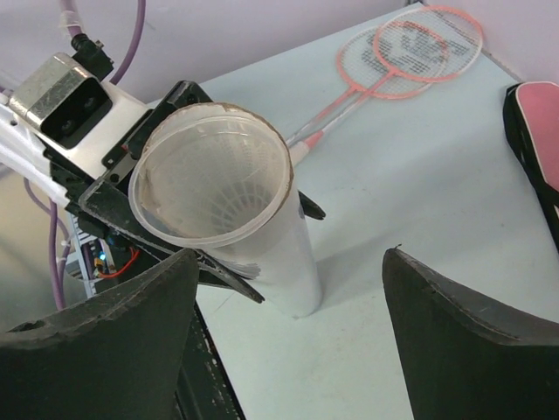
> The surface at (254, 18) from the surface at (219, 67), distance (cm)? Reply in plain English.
Estimated: 12.0 cm.
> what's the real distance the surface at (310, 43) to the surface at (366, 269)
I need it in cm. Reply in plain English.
It's about 51.0 cm.
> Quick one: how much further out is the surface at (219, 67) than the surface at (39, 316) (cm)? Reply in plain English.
Roughly 26.1 cm.
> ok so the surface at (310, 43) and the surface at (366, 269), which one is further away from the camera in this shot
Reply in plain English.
The surface at (310, 43) is further away.
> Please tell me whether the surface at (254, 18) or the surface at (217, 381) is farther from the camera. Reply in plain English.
The surface at (254, 18) is the farther one.
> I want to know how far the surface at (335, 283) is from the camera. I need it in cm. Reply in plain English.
I'd estimate 53.2 cm.
